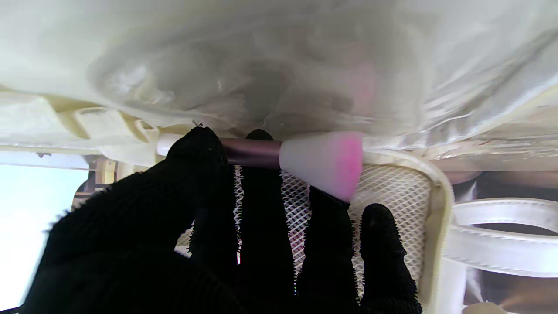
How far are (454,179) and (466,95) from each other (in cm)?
41.6

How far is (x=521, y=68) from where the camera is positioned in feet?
0.236

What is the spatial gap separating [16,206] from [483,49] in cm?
107.2

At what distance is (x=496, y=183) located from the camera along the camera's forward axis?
0.396 metres

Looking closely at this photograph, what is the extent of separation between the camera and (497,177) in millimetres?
396

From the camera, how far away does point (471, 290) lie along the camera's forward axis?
381mm

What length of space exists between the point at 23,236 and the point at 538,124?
3.650ft

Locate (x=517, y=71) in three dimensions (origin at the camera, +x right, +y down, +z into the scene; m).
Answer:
(0.078, -0.030, 0.074)

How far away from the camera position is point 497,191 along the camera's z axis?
39.4 centimetres

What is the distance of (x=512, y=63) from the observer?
0.234 ft

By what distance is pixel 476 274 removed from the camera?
38.0cm

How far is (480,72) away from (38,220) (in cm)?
107.7

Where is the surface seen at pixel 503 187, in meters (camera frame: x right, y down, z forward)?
(0.384, 0.037, 0.391)

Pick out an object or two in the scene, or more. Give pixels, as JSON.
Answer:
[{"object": "makeup brush", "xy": [320, 161]}]

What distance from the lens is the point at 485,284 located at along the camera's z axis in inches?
14.73
